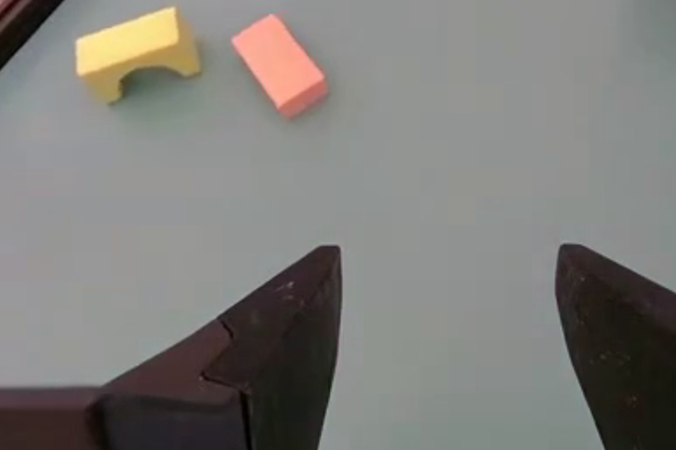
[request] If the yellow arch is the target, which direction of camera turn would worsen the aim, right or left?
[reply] right
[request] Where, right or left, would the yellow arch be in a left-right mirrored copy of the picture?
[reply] right
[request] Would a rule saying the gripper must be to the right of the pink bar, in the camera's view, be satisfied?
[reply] yes
